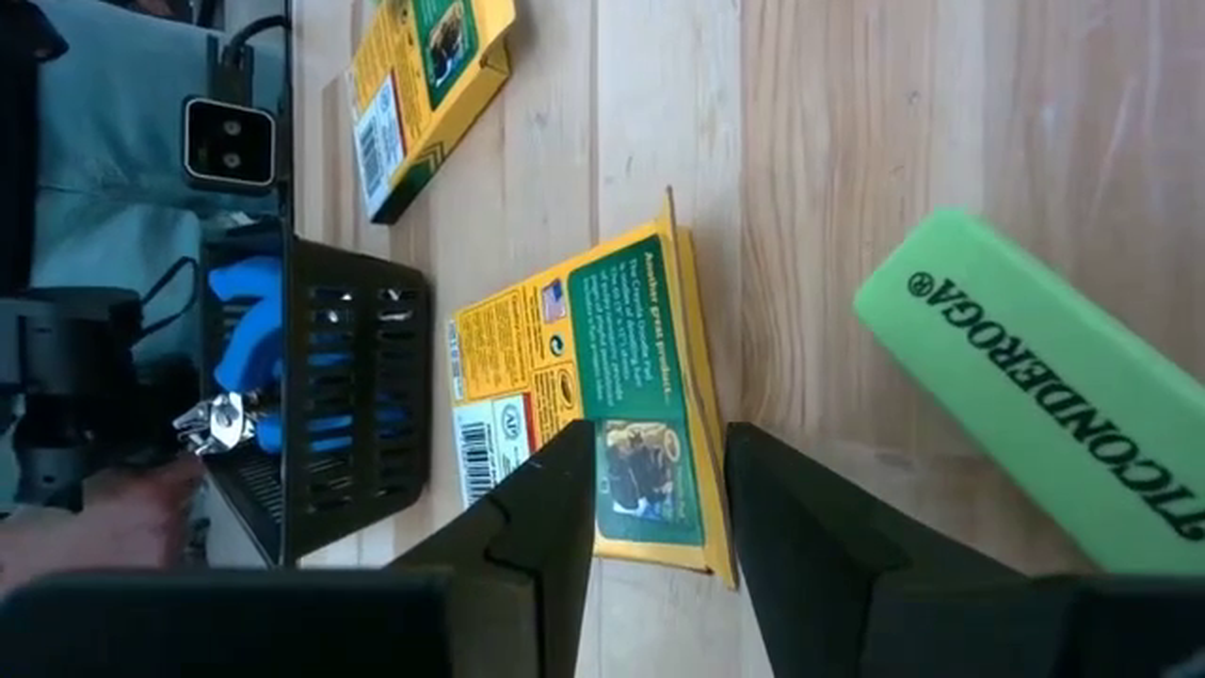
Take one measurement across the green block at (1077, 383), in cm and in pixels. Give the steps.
Actual size ≈ 2.0 cm
Edge pixels: (999, 462), (1130, 331)
Size in the image = √((1130 − 999)² + (462 − 331)²) = 185 px
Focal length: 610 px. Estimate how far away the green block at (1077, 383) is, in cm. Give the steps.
Depth = focal length × actual size / size in the image = 610 × 2.0 / 185 = 6.6 cm
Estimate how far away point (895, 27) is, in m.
0.093
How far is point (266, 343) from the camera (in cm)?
23.3
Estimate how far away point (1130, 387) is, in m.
0.065
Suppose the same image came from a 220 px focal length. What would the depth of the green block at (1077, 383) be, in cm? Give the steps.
Depth = focal length × actual size / size in the image = 220 × 2.0 / 185 = 2.4 cm
